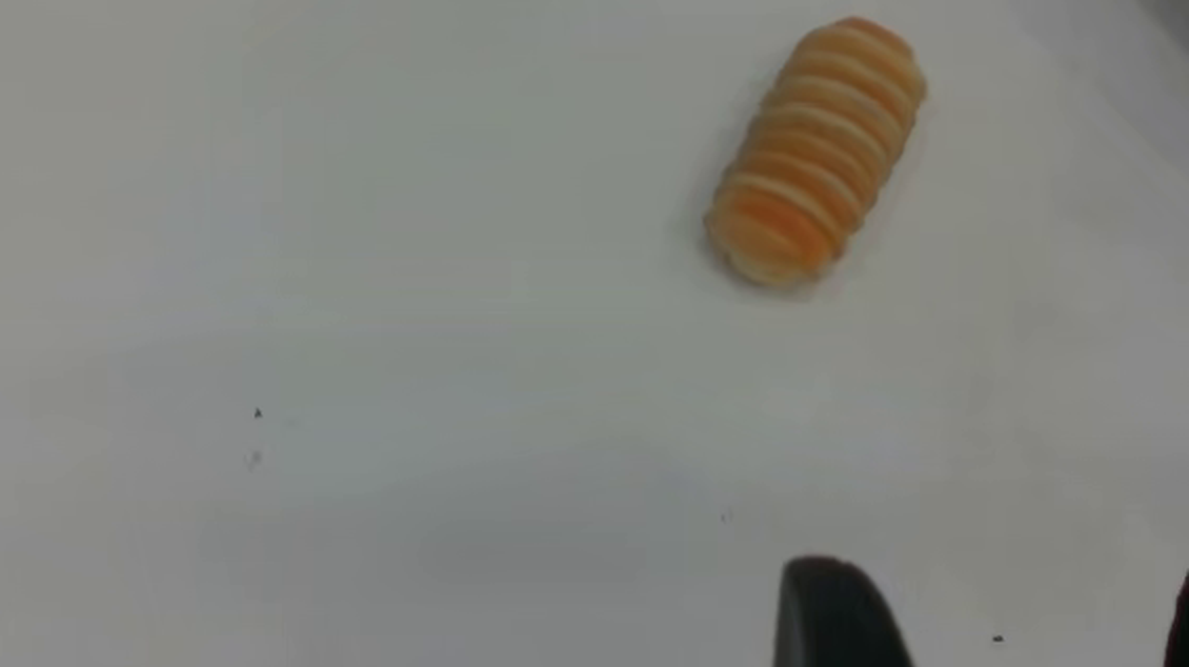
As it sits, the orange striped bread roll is 4.3 cm tall.
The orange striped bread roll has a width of 6.3 cm.
